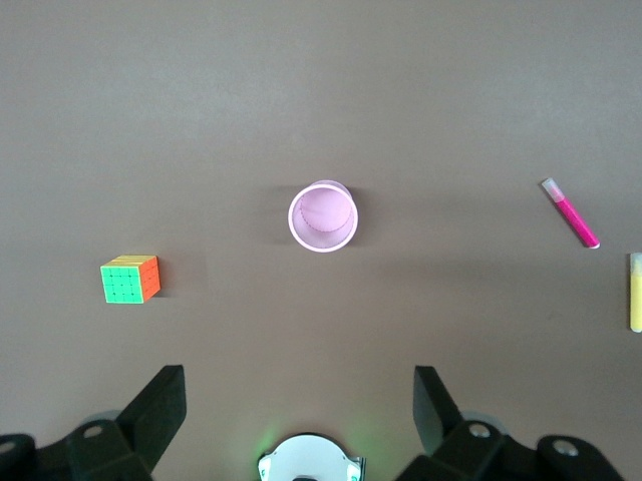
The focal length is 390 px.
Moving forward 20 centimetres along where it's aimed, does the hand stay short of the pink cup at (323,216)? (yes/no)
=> Yes
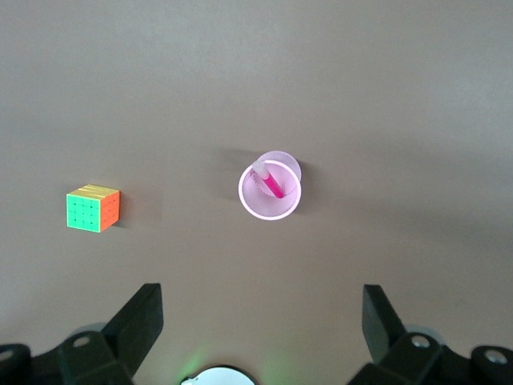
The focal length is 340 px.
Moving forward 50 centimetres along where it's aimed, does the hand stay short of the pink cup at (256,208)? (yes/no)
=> No
